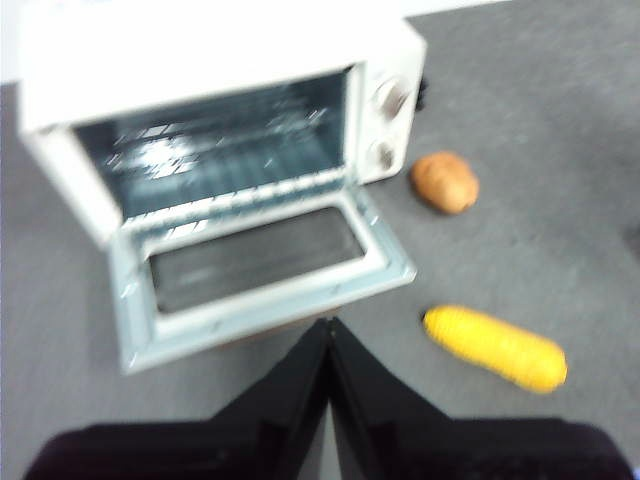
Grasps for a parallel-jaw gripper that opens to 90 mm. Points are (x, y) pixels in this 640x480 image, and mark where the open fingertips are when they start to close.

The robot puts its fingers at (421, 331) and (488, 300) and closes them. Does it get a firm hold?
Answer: No

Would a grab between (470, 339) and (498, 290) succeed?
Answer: No

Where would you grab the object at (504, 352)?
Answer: [[484, 391], [502, 314]]

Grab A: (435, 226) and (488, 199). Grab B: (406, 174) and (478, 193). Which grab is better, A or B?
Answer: B

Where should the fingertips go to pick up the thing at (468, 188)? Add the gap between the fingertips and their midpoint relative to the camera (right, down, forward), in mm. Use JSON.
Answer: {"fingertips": [[405, 178], [478, 191]], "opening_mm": 90, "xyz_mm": [141, -69, 561]}

